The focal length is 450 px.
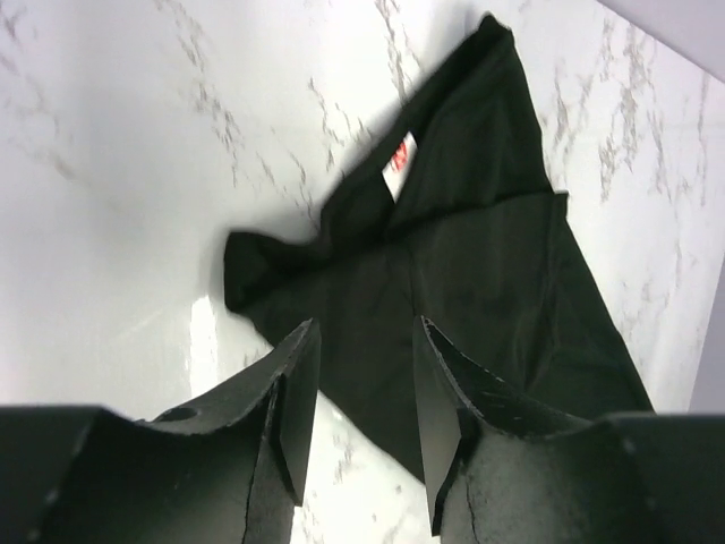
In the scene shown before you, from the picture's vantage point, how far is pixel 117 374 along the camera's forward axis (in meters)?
0.170

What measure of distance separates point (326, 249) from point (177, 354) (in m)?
0.077

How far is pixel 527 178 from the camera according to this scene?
28.5 cm

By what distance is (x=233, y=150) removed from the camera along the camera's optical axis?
0.587 ft

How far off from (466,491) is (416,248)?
0.174 m

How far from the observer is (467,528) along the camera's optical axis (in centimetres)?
7.2

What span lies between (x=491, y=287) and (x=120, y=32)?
0.231 metres

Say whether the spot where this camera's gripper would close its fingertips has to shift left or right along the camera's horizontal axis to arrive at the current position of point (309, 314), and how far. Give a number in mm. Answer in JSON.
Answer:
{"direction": "left", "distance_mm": 26}

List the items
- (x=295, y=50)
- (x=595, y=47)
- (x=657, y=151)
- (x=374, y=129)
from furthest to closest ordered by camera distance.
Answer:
1. (x=657, y=151)
2. (x=595, y=47)
3. (x=374, y=129)
4. (x=295, y=50)

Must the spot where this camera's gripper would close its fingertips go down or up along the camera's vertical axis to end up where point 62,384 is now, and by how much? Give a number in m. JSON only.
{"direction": "down", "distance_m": 0.021}

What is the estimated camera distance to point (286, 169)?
194 mm

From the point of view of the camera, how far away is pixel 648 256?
0.447 metres

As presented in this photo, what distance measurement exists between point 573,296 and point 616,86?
169mm

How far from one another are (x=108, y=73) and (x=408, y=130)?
13.2cm

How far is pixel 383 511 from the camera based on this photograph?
0.279 m

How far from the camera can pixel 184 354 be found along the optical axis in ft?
0.602

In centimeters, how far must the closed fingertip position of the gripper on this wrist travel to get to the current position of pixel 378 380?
10.1

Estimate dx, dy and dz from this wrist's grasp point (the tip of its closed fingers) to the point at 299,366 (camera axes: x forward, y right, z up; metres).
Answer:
(-0.045, -0.015, -0.003)

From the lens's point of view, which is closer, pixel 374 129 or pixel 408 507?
pixel 374 129

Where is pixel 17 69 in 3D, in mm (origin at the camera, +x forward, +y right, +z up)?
(135, -108, 63)

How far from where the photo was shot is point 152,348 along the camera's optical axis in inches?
6.91

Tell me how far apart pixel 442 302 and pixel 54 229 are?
0.613ft

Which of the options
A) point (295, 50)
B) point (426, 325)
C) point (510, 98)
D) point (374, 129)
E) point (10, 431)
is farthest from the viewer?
point (510, 98)

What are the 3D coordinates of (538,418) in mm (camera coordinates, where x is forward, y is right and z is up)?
(71, 27, -23)

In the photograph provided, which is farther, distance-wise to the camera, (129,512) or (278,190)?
(278,190)

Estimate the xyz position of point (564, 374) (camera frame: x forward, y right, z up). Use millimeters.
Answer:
(374, 166, -85)

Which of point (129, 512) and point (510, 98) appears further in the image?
point (510, 98)
